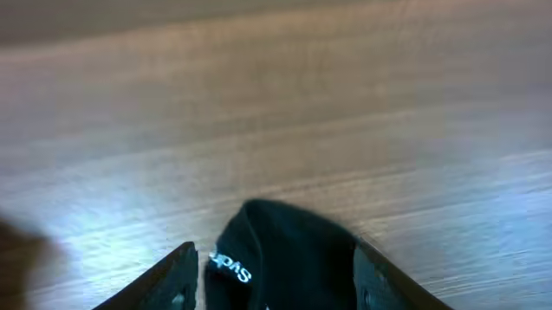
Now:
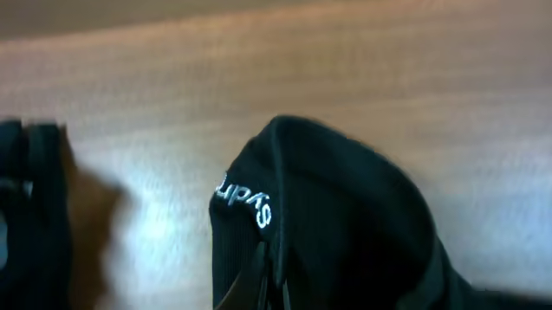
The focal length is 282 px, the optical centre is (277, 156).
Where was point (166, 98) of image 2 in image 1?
[103, 124]
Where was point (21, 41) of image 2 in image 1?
out of view
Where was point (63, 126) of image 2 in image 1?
out of view
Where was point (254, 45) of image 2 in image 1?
[207, 59]
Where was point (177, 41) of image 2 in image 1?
[117, 58]
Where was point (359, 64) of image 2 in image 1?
[328, 75]
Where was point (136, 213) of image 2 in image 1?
[61, 270]
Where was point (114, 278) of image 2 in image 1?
out of view
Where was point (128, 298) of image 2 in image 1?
out of view
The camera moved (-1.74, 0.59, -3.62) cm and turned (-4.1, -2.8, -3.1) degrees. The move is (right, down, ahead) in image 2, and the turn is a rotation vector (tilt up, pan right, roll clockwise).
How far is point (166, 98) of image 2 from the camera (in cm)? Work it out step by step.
Match in image 1: (103, 124)
Lens distortion: small
With the camera's turn undone = (103, 124) rotated by (4.1, 2.8, 3.1) degrees = (122, 96)
Disparity in x = 122 − 166 = -44 px
Pixels from centre = 122 − 277 = -155 px
Depth = (focal length × move right − pixels from centre × move ahead) ÷ disparity = (282 × (-1.74) − (-155) × (-3.62)) ÷ (-44) = (-490.68 − 561.1) ÷ (-44) = -1051.78 ÷ (-44) = 23.9 cm
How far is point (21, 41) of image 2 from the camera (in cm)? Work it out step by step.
Match in image 1: out of view, so can't triangulate
Estimated depth ≈ 25.1 cm
